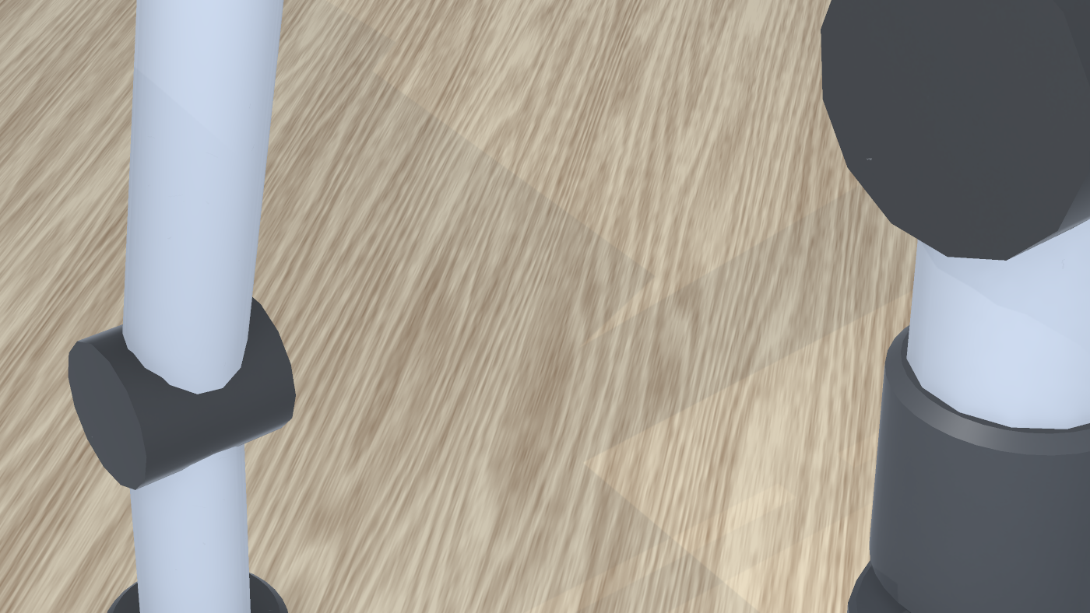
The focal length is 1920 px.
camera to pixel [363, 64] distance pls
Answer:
~1.328 metres
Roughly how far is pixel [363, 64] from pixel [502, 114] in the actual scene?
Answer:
~0.113 metres
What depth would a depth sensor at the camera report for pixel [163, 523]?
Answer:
~0.772 metres
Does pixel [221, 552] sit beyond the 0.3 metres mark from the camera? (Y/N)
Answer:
Y
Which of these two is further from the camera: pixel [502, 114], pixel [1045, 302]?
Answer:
Pixel [502, 114]
